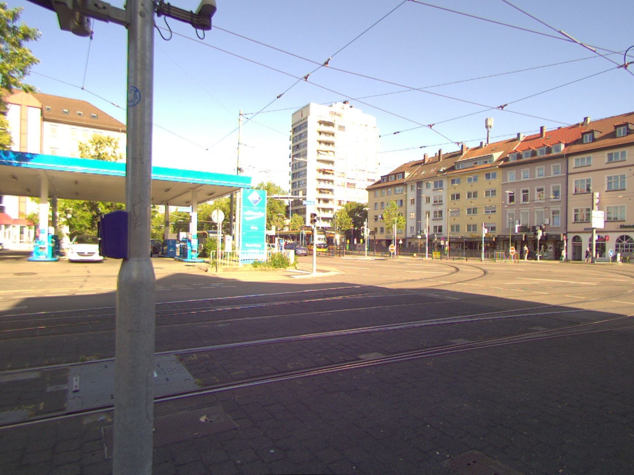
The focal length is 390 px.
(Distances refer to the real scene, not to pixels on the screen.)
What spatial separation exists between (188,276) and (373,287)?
749cm

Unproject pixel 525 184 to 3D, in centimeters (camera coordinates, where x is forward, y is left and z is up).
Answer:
(6074, -3182, 774)

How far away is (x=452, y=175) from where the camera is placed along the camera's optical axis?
72.1m

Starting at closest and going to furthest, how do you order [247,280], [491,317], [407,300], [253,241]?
[491,317] < [407,300] < [247,280] < [253,241]

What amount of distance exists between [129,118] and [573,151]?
6537 cm

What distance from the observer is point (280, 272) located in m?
17.5

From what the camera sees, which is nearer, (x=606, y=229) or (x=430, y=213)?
(x=606, y=229)

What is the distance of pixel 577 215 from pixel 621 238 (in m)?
5.88

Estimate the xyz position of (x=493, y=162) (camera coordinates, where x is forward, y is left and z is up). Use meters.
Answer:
(64.55, -28.64, 11.70)

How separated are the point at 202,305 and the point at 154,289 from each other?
3.78m

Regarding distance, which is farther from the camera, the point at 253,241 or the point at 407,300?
the point at 253,241

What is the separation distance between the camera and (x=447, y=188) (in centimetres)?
7309

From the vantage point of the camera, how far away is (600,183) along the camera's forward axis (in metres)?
52.2

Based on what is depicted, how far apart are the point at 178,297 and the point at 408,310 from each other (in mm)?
5242

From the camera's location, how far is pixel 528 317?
24.2 ft

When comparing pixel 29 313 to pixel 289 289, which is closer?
pixel 29 313

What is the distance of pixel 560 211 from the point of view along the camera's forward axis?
56.3 meters

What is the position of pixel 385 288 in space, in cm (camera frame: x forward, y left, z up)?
(1155, -201, -145)

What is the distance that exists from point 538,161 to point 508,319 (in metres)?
60.9

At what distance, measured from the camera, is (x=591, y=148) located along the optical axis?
2090 inches

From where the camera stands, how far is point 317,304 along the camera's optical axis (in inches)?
327

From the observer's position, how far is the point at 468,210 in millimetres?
69433

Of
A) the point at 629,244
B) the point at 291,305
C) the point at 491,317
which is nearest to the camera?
the point at 491,317
